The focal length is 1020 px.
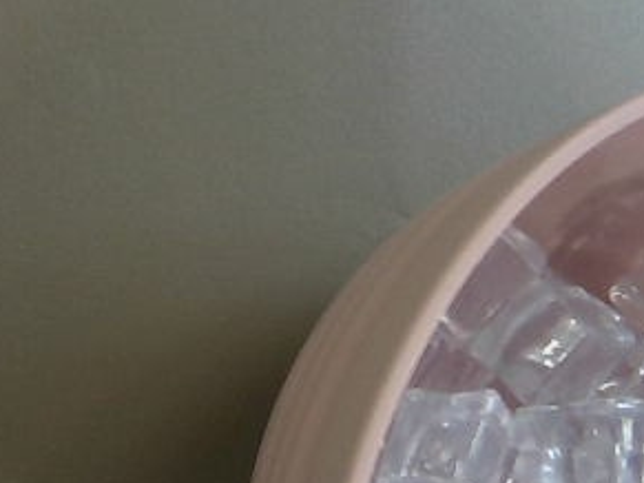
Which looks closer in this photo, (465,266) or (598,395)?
(465,266)

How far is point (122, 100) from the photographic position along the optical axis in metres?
0.234

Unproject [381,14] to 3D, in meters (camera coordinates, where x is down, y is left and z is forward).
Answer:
(-0.057, -0.015, 0.259)

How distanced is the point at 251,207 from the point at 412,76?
5.5cm

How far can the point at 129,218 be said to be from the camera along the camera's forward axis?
0.235 m

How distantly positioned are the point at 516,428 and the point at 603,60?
11.8 cm

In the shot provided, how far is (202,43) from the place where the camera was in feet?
0.791

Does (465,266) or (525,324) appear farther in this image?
(525,324)

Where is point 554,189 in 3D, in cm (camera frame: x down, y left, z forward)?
(-1.1, -4.8, 21.6)

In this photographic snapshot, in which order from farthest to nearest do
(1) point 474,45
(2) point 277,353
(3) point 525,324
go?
1. (1) point 474,45
2. (2) point 277,353
3. (3) point 525,324

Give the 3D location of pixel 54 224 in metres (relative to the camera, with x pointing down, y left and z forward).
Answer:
(-0.004, 0.061, 0.228)

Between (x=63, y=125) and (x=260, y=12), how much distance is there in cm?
5.6

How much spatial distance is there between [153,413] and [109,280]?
3.3 cm

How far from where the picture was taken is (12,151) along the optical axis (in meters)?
0.224

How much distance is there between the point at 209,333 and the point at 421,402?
0.059 m

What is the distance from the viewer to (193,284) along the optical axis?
24.1 cm

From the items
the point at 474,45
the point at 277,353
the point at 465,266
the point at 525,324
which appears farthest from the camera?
the point at 474,45

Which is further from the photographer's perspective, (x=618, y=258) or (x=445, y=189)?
(x=445, y=189)

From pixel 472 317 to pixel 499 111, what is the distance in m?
0.073

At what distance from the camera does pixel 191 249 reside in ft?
0.790

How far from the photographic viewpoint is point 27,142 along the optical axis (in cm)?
22.5

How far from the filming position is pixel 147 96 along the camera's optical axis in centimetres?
23.6

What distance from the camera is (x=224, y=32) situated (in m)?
0.243
